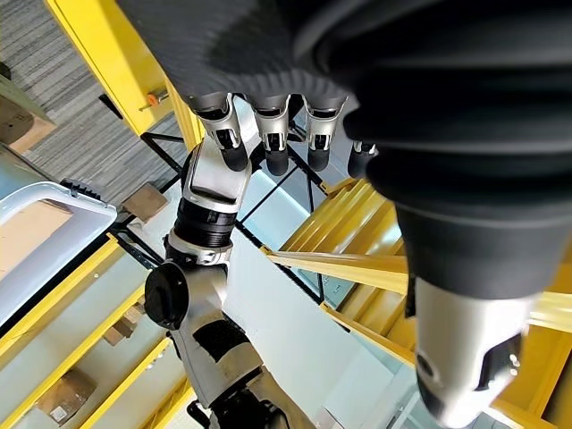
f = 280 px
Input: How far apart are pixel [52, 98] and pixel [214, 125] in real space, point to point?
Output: Approx. 1297 mm.
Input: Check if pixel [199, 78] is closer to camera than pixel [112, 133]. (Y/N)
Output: Y.
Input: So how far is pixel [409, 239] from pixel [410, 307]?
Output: Approx. 31 mm.
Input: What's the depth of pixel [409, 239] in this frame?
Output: Approx. 75 mm.
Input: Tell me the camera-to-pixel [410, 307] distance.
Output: Approx. 93 mm.
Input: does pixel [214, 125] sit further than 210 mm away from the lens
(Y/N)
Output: N.
